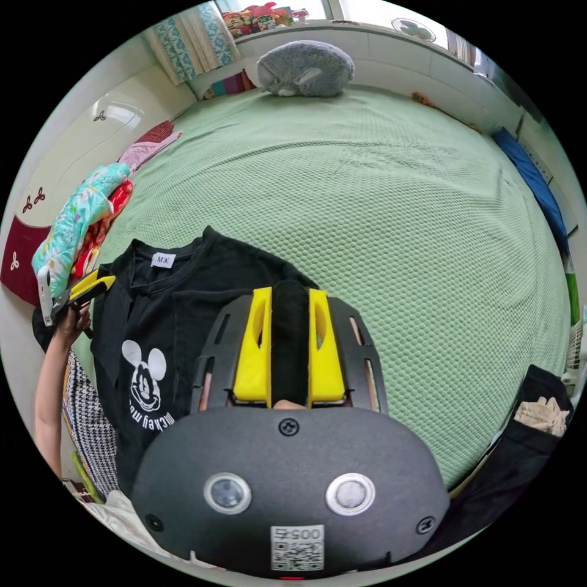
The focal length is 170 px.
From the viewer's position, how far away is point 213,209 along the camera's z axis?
251 millimetres

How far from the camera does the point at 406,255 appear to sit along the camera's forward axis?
0.179m

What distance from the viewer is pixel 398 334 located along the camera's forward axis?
159 mm

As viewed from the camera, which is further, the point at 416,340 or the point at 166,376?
the point at 166,376

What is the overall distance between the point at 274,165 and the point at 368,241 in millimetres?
232

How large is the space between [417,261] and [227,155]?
1.456ft

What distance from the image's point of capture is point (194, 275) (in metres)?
0.213

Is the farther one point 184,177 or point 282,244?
point 184,177

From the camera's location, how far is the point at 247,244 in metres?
0.206

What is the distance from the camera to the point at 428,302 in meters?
0.160

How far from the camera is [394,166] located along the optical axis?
22.7 centimetres

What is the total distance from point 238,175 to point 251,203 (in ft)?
0.331

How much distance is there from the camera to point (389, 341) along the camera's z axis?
159mm

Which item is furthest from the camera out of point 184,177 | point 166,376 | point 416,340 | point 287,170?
point 184,177

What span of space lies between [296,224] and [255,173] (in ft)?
0.530

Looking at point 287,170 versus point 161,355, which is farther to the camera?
point 287,170

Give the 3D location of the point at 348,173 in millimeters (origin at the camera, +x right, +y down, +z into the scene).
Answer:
(88, -204, 229)

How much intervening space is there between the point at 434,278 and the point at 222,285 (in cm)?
26.4

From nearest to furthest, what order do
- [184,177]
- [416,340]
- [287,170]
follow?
1. [416,340]
2. [287,170]
3. [184,177]

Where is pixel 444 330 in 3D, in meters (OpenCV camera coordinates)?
(0.171, 0.037, 0.148)

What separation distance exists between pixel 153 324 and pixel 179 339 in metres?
0.070

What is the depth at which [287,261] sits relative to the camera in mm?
200

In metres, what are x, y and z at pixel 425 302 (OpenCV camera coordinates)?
(0.150, 0.006, 0.161)
